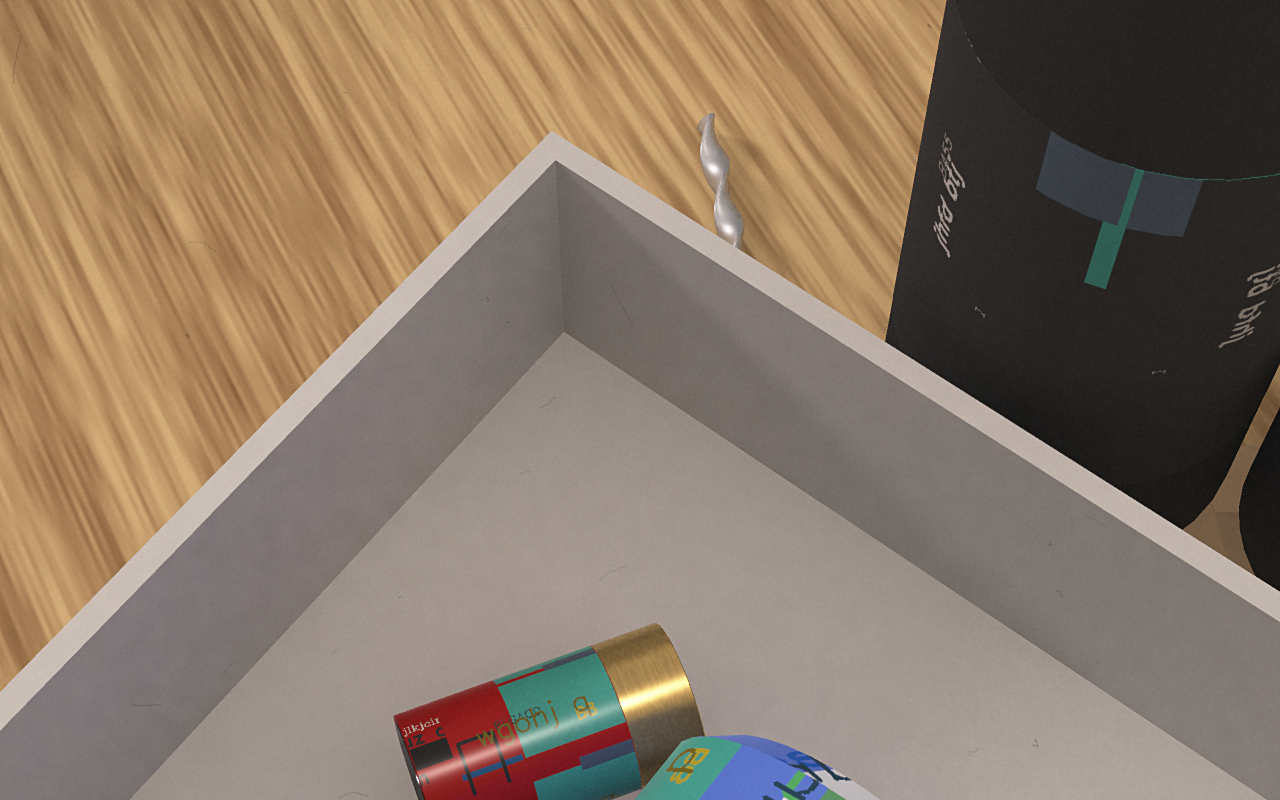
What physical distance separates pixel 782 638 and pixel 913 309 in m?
0.083

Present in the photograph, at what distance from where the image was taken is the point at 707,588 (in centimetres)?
53.5

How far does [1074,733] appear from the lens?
517mm

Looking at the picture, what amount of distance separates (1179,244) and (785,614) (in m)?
0.148

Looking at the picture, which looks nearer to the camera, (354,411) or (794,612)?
(354,411)

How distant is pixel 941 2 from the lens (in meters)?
0.627

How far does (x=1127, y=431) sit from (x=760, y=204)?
14.2cm

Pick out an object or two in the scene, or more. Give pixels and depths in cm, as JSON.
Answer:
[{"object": "battery", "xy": [556, 726], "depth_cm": 48.3}]

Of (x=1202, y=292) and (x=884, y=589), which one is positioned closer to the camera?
(x=1202, y=292)

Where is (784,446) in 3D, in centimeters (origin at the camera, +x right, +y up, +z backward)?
(3.4, -1.1, -53.7)

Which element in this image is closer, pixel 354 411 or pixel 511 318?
pixel 354 411

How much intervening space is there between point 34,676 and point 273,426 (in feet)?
0.229

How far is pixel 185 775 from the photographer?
51.2 cm

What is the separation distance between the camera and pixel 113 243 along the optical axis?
23.10 inches

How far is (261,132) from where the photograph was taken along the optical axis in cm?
60.5

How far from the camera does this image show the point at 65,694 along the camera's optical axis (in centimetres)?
45.5

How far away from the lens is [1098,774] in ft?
1.681

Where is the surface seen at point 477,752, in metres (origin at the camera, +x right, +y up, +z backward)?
(-0.034, -0.074, -0.480)
